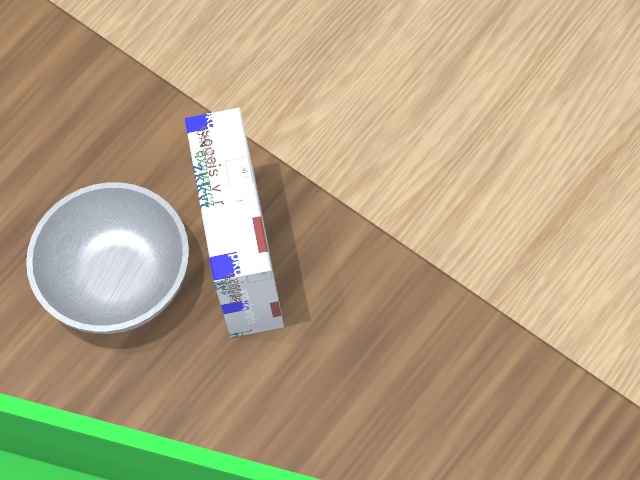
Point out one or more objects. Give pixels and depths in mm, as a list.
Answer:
- box (233, 222): 778 mm

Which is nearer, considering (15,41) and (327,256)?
(327,256)

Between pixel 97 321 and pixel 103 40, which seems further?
pixel 103 40

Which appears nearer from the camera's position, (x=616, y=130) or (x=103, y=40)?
(x=103, y=40)

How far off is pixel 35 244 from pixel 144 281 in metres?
0.057

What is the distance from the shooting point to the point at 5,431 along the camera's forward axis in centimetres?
77.4

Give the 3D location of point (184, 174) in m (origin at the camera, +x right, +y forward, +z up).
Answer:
(-0.070, 0.871, 0.034)

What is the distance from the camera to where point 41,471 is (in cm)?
80.5

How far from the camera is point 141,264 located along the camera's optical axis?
846 mm

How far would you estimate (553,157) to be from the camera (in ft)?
5.154

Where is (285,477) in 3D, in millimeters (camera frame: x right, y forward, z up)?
(-15, 721, -102)

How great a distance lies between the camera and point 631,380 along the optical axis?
4.837 ft

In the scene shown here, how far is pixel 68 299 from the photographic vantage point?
837mm

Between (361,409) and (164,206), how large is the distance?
0.140m

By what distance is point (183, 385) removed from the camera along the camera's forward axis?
822 mm

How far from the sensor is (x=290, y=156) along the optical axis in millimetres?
1589

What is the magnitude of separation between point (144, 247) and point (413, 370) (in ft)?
0.495

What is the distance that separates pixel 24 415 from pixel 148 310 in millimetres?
108
